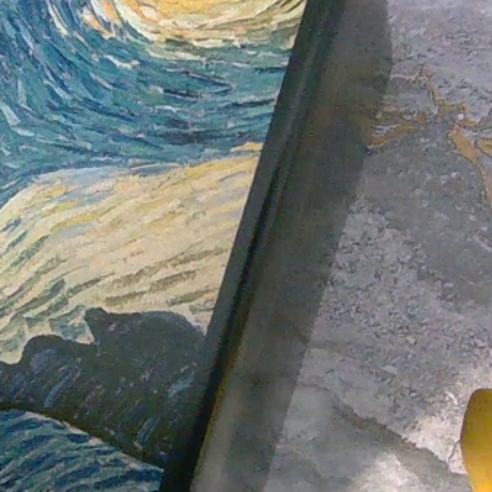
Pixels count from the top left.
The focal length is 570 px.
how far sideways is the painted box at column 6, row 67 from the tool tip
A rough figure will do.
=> The TCP must translate sideways to align with the painted box, by 33mm to the left.
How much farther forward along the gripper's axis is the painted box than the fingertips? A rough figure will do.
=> For the fingertips to be even with the painted box, the arm must advance 29mm.
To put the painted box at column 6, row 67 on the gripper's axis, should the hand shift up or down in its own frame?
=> To aim directly at the painted box at column 6, row 67, the end effector must shift, in its own frame, up.
